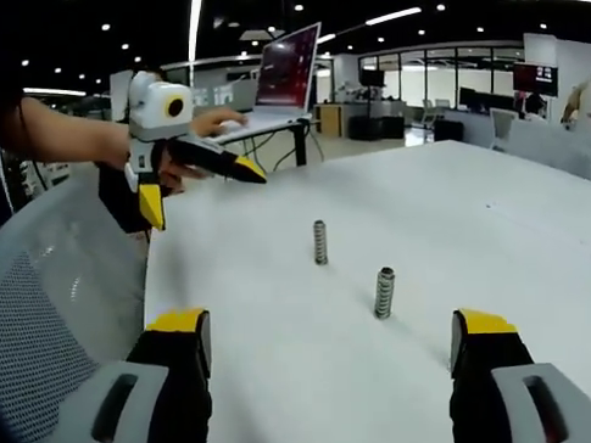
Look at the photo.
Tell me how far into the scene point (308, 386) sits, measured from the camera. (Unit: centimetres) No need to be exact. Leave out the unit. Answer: 18
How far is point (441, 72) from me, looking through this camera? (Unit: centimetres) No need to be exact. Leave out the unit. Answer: 438
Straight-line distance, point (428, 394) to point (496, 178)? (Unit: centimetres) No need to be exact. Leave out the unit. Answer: 65
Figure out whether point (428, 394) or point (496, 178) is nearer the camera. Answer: point (428, 394)
